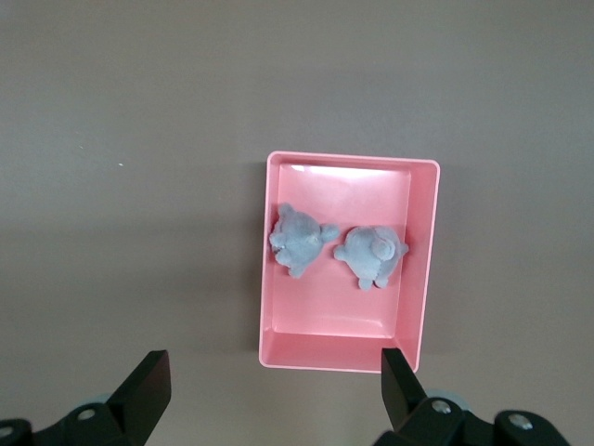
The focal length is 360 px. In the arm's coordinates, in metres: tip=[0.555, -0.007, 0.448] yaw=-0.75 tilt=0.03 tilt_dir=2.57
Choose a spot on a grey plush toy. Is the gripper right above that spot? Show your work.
Grey plush toy: pixel (298, 239)
Going straight down, the gripper lands at: (297, 233)
Offset right in the picture ~ 0.001 m
Offset up in the picture ~ -0.007 m
Picture right, in the arm's axes = (cos(yaw), sin(yaw)) = (cos(-0.75), sin(-0.75)) = (0.732, -0.682)
Picture up, in the arm's axes = (-sin(yaw), cos(yaw)) = (0.682, 0.732)
Move = offset right * picture right + offset up * picture up = 0.001 * (0.732, -0.682) + (-0.007) * (0.682, 0.732) = (-0.004, -0.006) m
Target = tip + move = (0.555, -0.007) + (-0.004, -0.006) = (0.551, -0.013) m
Distance to move = sqrt((-0.004)**2 + (-0.006)**2) = 0.007 m
Lined up (within 0.02 m)? 0.007 < 0.02, so yes
